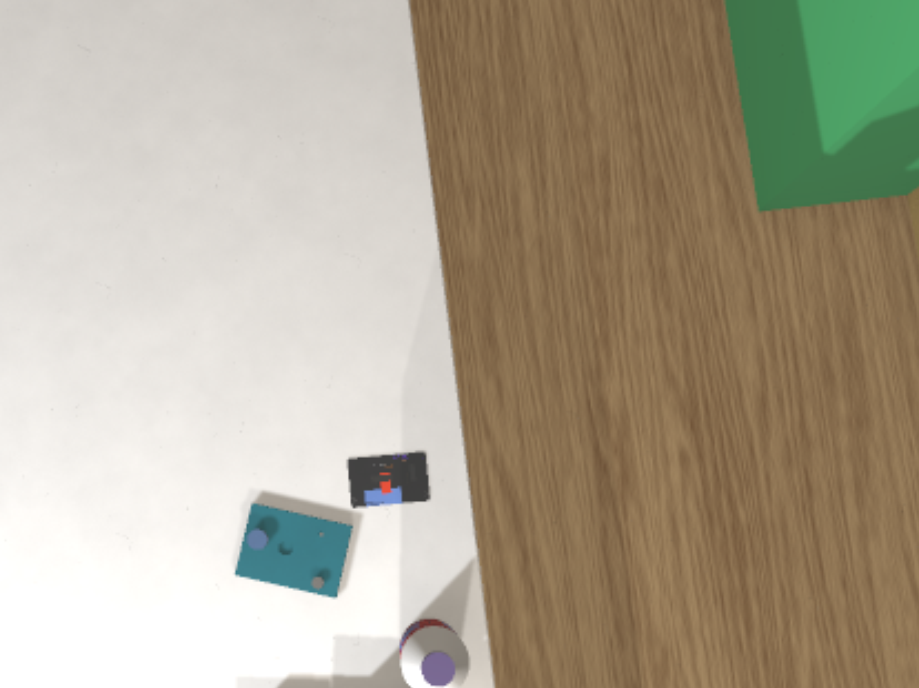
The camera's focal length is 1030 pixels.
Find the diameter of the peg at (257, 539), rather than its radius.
2.1 centimetres.

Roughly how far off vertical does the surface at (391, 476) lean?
90°.

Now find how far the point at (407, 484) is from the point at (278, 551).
15.6 centimetres.

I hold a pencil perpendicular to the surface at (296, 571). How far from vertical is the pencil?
0°.

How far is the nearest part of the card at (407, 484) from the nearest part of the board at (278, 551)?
1.9 centimetres.

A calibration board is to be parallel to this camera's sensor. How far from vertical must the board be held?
78°.

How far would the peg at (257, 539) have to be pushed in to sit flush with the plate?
1.0 centimetres.

